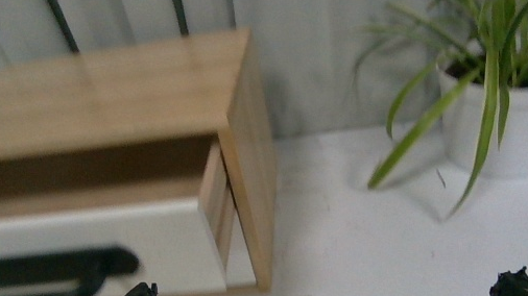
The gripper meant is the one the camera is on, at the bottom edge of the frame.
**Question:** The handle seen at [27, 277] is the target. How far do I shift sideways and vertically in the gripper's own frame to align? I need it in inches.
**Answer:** 6.8 inches left, then 4.6 inches down

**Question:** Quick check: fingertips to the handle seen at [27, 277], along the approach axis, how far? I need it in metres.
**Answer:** 0.133 metres

